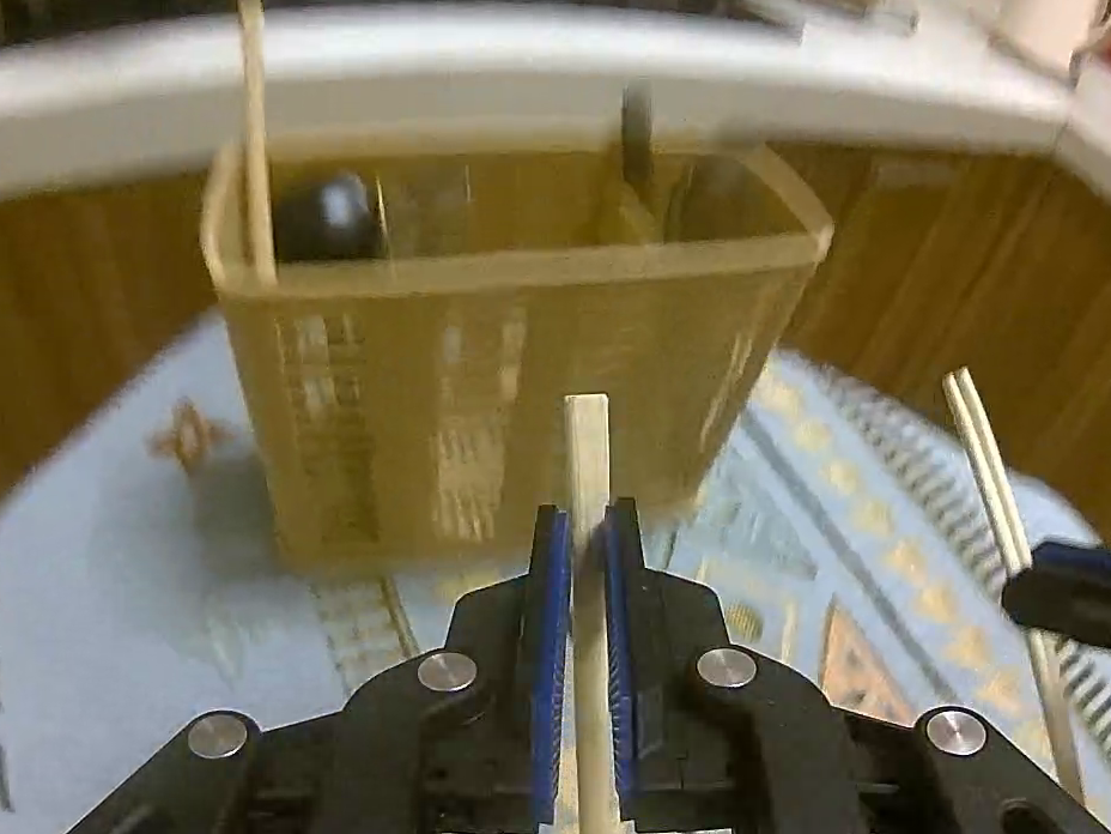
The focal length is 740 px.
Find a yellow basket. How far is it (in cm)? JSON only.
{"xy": [407, 387], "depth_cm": 20.4}
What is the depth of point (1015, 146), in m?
0.689
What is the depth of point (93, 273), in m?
0.369
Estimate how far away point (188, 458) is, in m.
0.286
